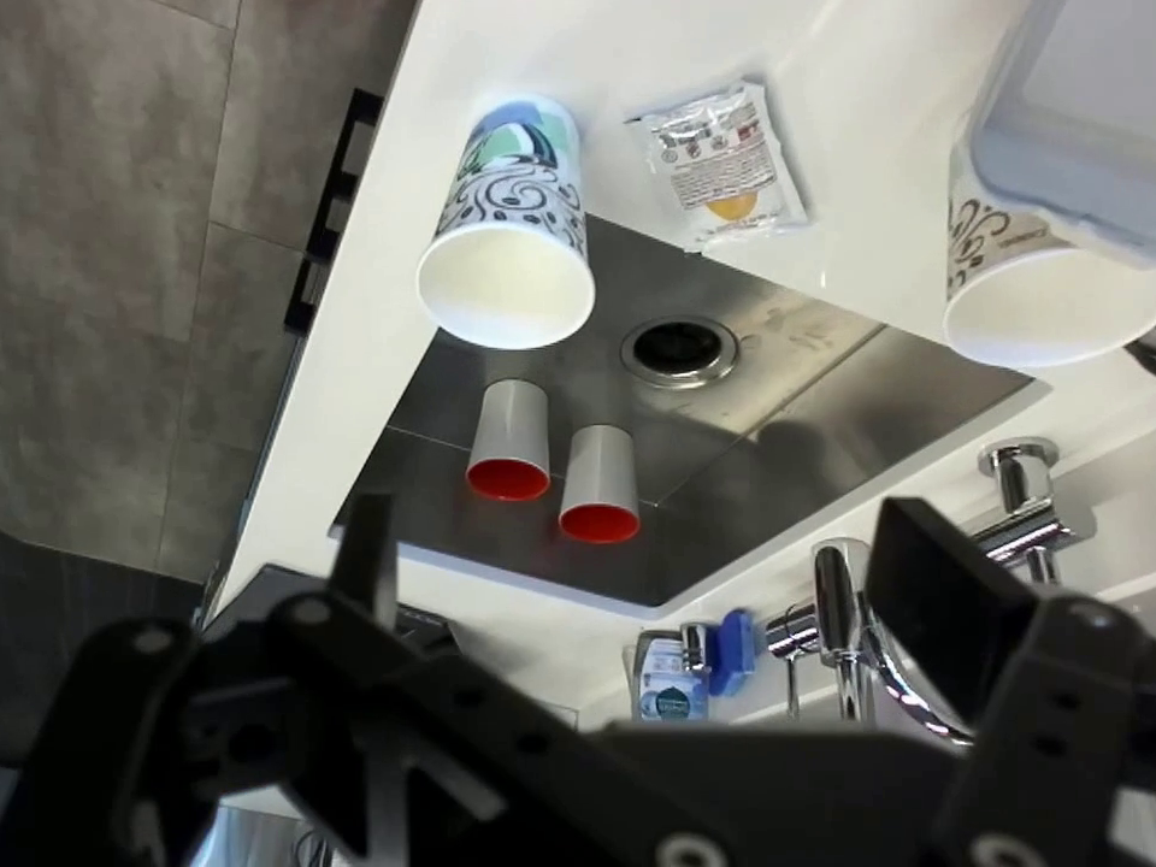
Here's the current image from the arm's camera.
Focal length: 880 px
Query: Which side should I shove the faucet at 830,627 from, right or left, so it slides out of the frame across the more distant side edge?
Result: Right.
Query: If a ripple spread out evenly in all directions from the camera, which object would it pass first, the packet at 713,142 or the faucet?
Result: The packet.
Query: In photo terms, if a rope tied to the faucet is pulled leftwards, does the faucet move toward the centre or away from the centre?
Result: Toward the centre.
